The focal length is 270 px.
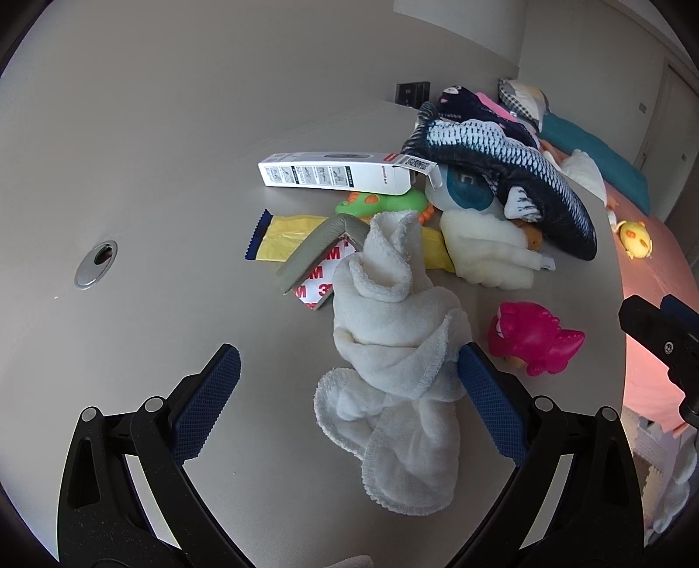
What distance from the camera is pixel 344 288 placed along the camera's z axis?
107mm

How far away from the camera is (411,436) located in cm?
9.8

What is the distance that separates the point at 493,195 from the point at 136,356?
0.992ft

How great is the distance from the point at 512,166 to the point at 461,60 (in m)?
0.87

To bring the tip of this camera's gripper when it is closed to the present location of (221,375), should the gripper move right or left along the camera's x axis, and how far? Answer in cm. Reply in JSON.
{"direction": "left", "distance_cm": 5.0}

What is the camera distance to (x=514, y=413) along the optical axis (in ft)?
0.20

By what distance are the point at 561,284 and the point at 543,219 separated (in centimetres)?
6.7

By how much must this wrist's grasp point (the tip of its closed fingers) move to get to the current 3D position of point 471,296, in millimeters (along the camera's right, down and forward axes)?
(85, -22, 45)

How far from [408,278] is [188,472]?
15.1cm

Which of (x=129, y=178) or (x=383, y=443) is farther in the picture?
(x=129, y=178)

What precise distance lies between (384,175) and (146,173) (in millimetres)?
257

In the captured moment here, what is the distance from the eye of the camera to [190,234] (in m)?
0.21

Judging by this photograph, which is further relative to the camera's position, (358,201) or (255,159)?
(255,159)

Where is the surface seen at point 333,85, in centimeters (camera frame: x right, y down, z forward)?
(-2.8, -31.8, 36.3)

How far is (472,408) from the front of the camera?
127mm

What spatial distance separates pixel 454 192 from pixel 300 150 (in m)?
0.20

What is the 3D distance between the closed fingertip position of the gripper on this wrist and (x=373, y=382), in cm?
3.2

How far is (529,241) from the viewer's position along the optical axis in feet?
0.61

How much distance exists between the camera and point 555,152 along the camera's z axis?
1115 millimetres

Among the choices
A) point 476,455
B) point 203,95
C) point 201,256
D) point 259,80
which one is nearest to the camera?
point 476,455

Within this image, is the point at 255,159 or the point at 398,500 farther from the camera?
the point at 255,159

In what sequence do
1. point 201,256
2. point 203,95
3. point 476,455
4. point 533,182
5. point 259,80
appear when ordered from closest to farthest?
1. point 476,455
2. point 533,182
3. point 201,256
4. point 203,95
5. point 259,80

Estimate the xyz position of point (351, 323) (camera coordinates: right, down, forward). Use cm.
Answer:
(0.0, 1.8, 10.6)

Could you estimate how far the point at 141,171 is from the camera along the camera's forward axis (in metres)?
0.21

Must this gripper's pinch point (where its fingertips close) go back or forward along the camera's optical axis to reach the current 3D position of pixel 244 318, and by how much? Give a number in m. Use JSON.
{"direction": "forward", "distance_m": 0.029}

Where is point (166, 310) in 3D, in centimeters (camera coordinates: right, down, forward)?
(-13.2, 2.3, 15.9)

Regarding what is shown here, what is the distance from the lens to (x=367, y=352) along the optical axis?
0.10m
